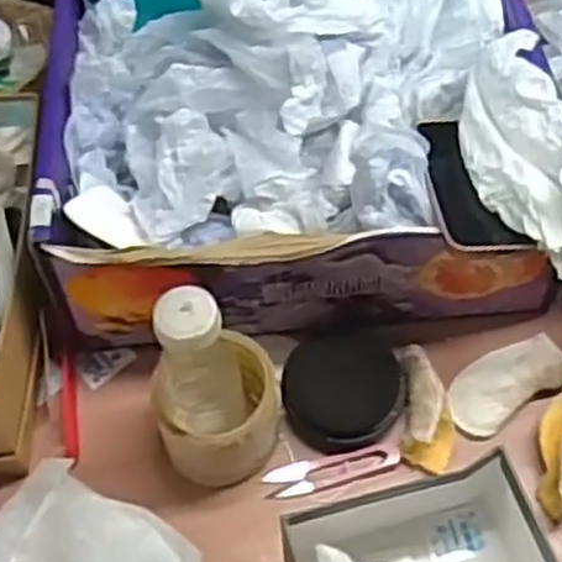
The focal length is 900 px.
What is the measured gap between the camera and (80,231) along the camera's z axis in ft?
2.18

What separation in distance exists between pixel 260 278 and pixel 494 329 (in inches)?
8.49

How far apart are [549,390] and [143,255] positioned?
12.95 inches

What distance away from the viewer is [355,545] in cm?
65.4

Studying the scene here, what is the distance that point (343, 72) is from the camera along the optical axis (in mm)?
699

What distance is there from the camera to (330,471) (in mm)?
684

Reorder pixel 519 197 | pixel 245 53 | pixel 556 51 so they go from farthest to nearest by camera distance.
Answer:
pixel 556 51 > pixel 245 53 > pixel 519 197

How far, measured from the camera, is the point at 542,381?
27.40 inches

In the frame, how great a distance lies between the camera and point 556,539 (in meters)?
0.66

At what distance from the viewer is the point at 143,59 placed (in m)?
0.78

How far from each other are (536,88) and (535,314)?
0.20 metres

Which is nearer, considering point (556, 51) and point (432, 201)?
point (432, 201)

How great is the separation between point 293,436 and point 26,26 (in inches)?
18.05

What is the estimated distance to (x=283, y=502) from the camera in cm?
67.1

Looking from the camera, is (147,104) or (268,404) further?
(147,104)

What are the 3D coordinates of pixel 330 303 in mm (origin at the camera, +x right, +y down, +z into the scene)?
(39, 17, 710)

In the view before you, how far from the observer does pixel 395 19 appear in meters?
0.73

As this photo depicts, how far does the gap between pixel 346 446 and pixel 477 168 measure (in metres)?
0.23

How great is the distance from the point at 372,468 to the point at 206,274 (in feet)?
0.62

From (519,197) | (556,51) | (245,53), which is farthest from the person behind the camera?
(556,51)

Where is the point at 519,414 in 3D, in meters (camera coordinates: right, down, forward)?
(0.185, 0.103, 0.704)

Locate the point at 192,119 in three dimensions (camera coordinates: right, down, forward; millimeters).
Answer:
(-67, -121, 670)
